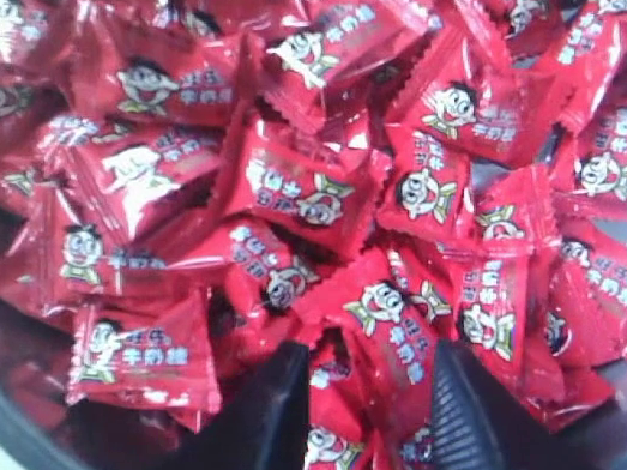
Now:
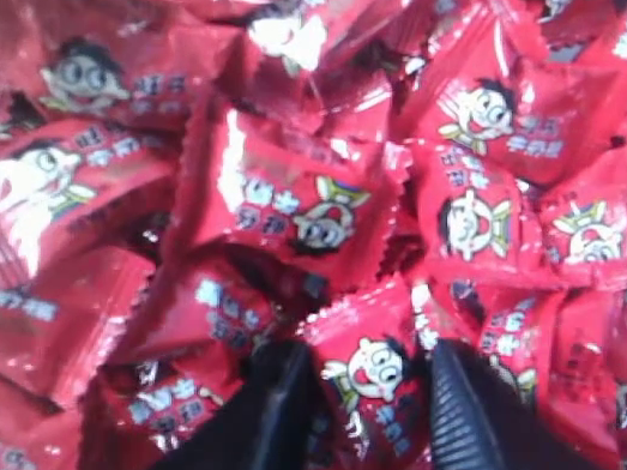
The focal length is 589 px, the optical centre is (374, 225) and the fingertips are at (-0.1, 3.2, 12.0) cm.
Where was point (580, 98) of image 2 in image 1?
[527, 96]
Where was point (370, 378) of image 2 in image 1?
[380, 306]
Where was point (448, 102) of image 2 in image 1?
[429, 98]
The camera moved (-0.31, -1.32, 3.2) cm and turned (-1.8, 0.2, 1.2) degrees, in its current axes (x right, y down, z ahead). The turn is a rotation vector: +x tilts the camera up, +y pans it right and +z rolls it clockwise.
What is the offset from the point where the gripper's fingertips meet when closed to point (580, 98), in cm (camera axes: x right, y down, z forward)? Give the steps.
Same point in image 1: (527, 96)
Lens distortion: small
With the camera's turn undone = (527, 96) rotated by (1.8, -0.2, -1.2) degrees = (523, 73)
Parallax in x = 523 - 580 = -57 px
Pixels from centre = 523 - 374 = 149 px
Depth = (focal length · move right - pixels from centre · move ahead) / parallax = (589 · (-0.31) - 149 · 3.2) / (-57) = (-182.59 - 476.8) / (-57) = -659.39 / (-57) = 11.6 cm
Right of the camera = (x - centre x) · depth / focal length = (580 - 374) · 11.6 / 589 = 4.1 cm
Down from the camera = (y - centre y) · depth / focal length = (98 - 225) · 11.6 / 589 = -2.5 cm
Offset = (right, down, depth) - fingertips = (4.1, -2.5, 11.6) - (-0.1, 3.2, 12.0) = (4.2, -5.7, -0.4) cm
Between the fingers? no
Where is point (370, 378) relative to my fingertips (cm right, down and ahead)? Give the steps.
Same point in image 1: (380, 306)
Lens distortion: small
With the camera's turn undone = (380, 306) rotated by (1.8, -0.2, -1.2) degrees = (379, 287)
Parallax in y = 287 - 378 = -91 px
Pixels from centre = 287 - 225 = 62 px
Depth = (focal length · move down - pixels from centre · move ahead) / parallax = (589 · (-1.32) - 62 · 3.2) / (-91) = (-777.48 - 198.4) / (-91) = -975.88 / (-91) = 10.7 cm
Right of the camera = (x - centre x) · depth / focal length = (370 - 374) · 10.7 / 589 = -0.1 cm
Down from the camera = (y - centre y) · depth / focal length = (378 - 225) · 10.7 / 589 = 2.8 cm
Offset = (right, down, depth) - fingertips = (-0.1, 2.8, 10.7) - (-0.1, 3.2, 12.0) = (0.0, -0.4, -1.3) cm
Between the fingers? yes
